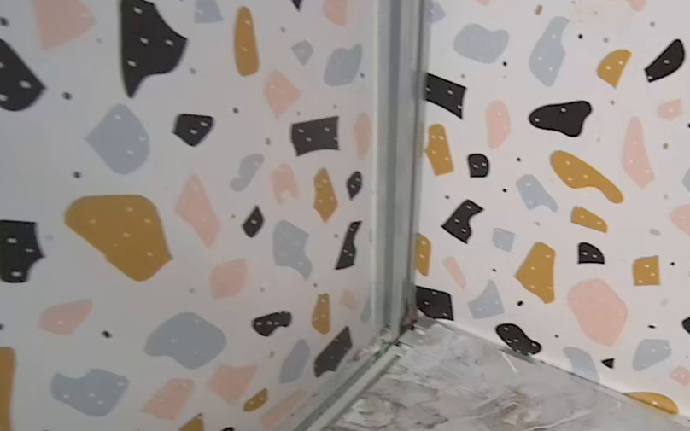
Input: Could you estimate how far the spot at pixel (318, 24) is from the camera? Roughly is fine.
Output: That's 0.45 m.
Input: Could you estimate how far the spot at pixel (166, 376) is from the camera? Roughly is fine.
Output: That's 0.40 m.
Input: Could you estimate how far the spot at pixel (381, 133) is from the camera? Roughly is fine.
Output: That's 0.52 m.
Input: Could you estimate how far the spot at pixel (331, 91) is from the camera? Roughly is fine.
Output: That's 0.48 m.
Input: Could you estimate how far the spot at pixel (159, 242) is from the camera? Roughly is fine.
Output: That's 0.38 m.
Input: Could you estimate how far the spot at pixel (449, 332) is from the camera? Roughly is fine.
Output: That's 0.54 m.
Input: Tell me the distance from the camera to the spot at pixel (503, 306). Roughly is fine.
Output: It's roughly 0.54 m from the lens.
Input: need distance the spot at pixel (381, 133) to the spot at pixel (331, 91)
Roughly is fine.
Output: I'd say 0.07 m.
